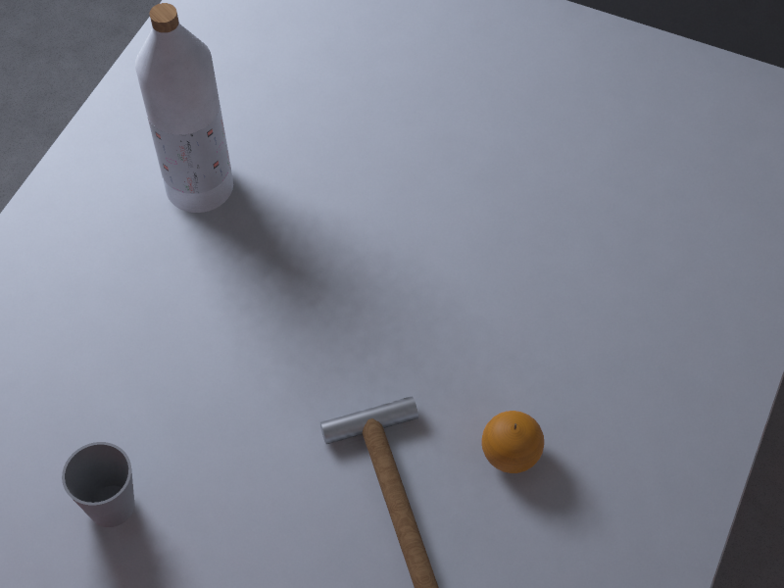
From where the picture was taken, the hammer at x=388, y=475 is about 1.47 metres away.
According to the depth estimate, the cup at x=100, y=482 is 1.48 metres from the camera.
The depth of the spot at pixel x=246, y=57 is 1.84 metres.
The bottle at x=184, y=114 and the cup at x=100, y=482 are 0.43 metres apart.
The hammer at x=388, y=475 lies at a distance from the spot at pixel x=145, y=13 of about 1.82 metres.
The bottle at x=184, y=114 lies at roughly 1.54 metres from the camera.
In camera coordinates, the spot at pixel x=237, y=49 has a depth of 1.85 metres.
